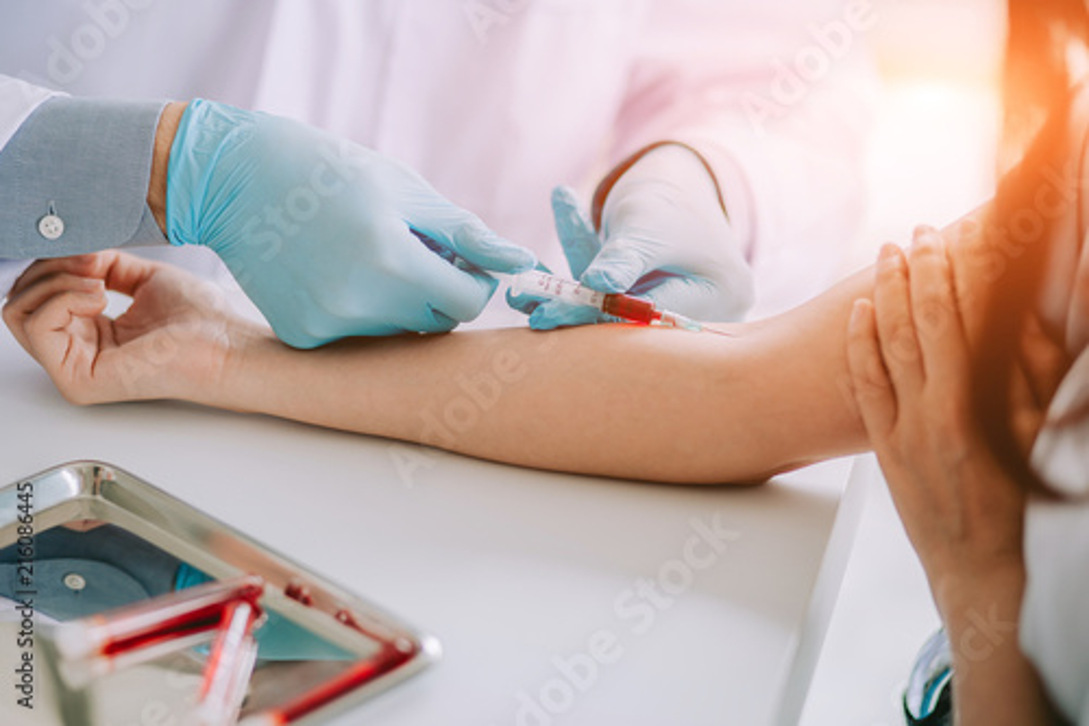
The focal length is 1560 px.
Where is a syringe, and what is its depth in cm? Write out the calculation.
Position in the image: (600, 301)
Opposite edges: (497, 275), (728, 334)
Apparent span = sqrt((728 - 497)^2 + (334 - 275)^2) = 238 px
Physical span ≈ 10.7 cm
Distance from the camera = focal length * physical span / apparent span = 1560 * 10.7 / 238 = 70.1 cm
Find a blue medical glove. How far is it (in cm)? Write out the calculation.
Position in the image: (327, 227)
Opposite edges: (170, 158), (488, 297)
Apparent span = sqrt((488 - 170)^2 + (297 - 158)^2) = 347 px
Physical span ≈ 15.4 cm
Distance from the camera = focal length * physical span / apparent span = 1560 * 15.4 / 347 = 69.2 cm
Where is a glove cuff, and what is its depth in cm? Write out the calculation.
Position in the image: (199, 164)
Opposite edges: (173, 243), (218, 103)
Apparent span = sqrt((218 - 173)^2 + (243 - 103)^2) = 147 px
Physical span ≈ 6.6 cm
Distance from the camera = focal length * physical span / apparent span = 1560 * 6.6 / 147 = 70.0 cm
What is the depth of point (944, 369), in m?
0.569
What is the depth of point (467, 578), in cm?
57.6
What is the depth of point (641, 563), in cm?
59.5
